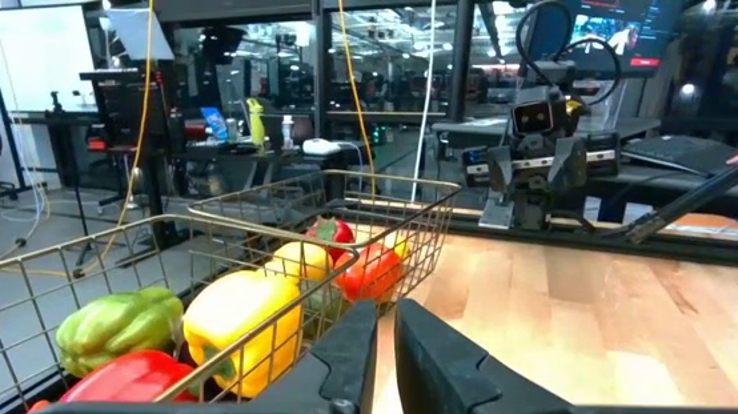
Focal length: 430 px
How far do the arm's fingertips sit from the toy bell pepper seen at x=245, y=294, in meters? About 0.205 m.
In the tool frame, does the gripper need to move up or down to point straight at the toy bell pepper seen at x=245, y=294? Down.
